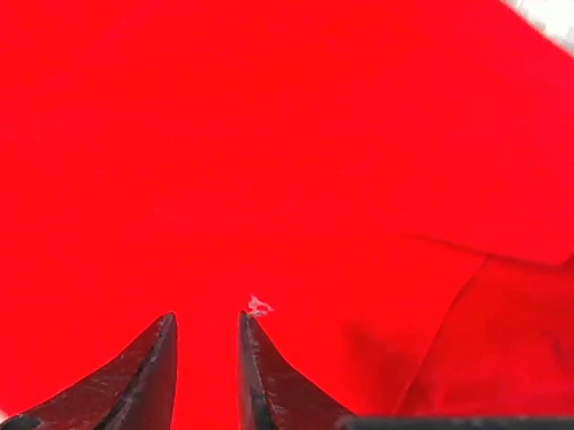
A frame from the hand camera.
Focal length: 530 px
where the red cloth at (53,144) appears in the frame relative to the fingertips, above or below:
Above.
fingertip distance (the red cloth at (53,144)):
9.8 cm.
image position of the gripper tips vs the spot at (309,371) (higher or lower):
Higher.
